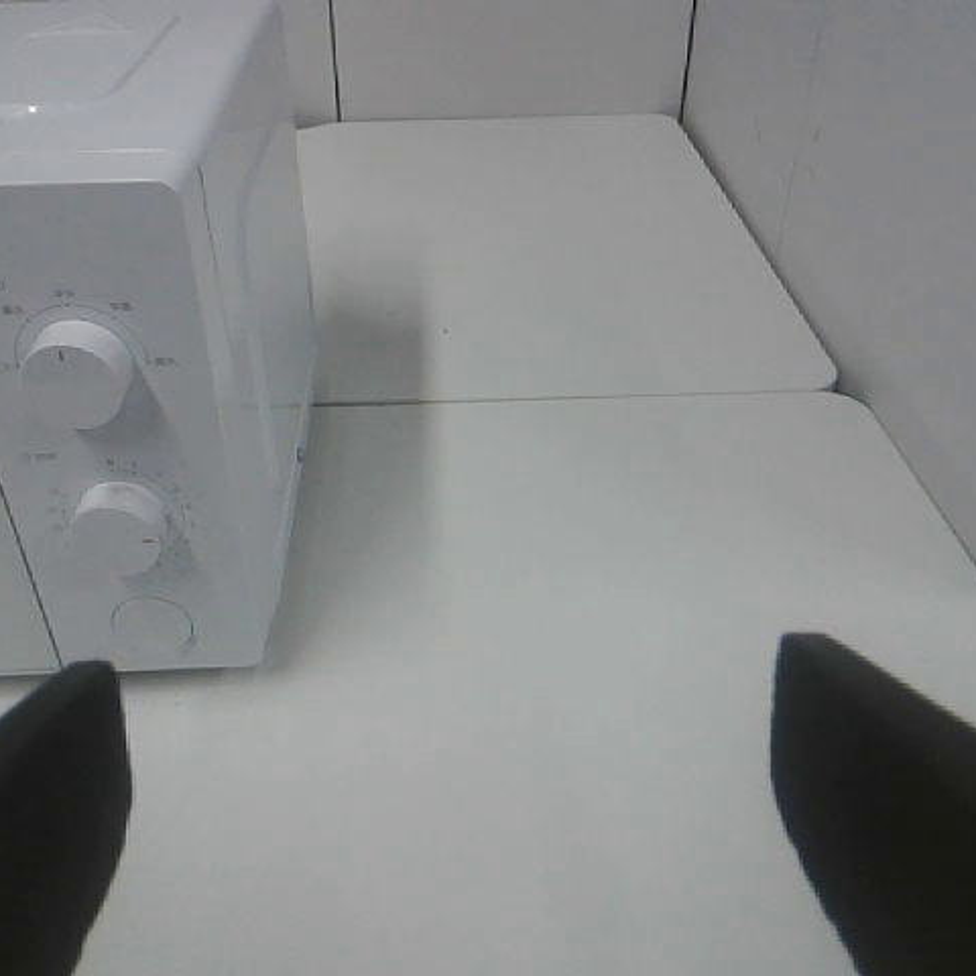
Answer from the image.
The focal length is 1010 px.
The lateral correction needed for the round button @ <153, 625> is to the left.
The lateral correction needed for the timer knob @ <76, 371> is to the left.
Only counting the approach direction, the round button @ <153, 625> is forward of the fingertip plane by 0.31 m.
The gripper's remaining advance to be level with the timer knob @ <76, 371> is 0.26 m.
